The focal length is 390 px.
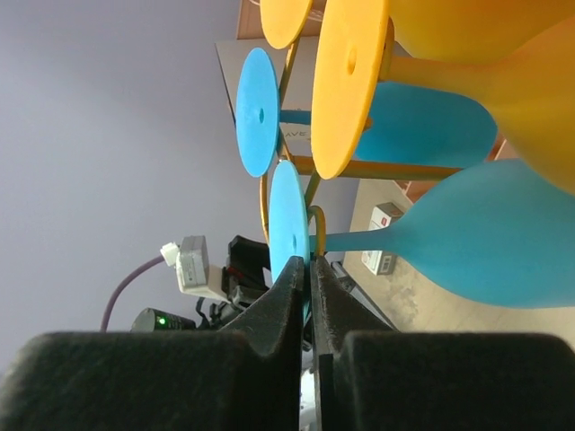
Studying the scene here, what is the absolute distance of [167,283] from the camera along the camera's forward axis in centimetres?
77.4

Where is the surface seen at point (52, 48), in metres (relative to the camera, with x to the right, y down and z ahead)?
(-0.336, -0.239, 0.580)

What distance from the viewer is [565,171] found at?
146 millimetres

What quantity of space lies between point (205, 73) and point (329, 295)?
24.42 inches

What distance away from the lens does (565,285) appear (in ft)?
0.525

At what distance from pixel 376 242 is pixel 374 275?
589 mm

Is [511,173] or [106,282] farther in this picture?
[106,282]

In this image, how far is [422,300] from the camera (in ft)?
1.950

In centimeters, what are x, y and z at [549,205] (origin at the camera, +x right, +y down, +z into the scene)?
(11.1, -0.4, 15.7)

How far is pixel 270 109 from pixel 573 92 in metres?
0.146

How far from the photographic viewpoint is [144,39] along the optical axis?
0.606 meters

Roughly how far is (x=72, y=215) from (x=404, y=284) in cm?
57.0

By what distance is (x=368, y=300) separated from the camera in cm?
74.2

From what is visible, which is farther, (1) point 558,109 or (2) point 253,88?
(2) point 253,88

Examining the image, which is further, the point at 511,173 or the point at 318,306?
the point at 511,173

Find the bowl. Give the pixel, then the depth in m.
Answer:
(517,235), 0.156 m

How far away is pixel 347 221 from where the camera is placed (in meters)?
0.824

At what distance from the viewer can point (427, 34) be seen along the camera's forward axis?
20.8cm
